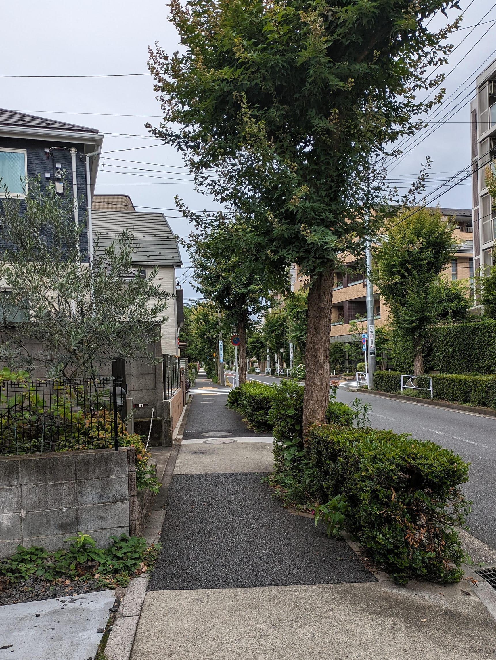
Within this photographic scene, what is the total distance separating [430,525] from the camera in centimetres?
386

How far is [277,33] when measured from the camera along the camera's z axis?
5.79 m

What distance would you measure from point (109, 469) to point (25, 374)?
158 cm

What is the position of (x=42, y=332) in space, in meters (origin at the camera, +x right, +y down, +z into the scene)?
(-2.26, 0.03, 5.52)

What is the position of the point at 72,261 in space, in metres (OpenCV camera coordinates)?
(-1.99, -0.78, 5.75)

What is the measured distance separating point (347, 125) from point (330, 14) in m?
1.18

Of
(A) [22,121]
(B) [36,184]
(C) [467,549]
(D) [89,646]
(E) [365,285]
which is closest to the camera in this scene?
(D) [89,646]

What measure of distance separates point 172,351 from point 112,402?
19623 millimetres

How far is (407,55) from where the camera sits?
20.5ft

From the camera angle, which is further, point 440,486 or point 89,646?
point 440,486

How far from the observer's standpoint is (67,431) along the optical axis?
4941 millimetres

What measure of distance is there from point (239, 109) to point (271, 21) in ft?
3.20

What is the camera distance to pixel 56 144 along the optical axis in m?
12.7

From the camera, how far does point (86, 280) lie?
5.79 meters

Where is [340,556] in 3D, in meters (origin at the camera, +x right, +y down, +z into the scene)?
(0.82, 2.01, 4.43)

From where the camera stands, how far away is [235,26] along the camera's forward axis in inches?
234

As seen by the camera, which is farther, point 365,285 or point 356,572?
point 365,285

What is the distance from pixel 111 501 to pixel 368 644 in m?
2.35

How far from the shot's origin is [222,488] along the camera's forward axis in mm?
6747

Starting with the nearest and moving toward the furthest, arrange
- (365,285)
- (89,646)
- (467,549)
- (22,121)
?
(89,646), (467,549), (22,121), (365,285)

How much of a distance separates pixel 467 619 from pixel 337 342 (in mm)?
44462

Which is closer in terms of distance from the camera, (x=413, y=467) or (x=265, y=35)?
(x=413, y=467)

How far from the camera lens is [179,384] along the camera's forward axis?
17.1 m
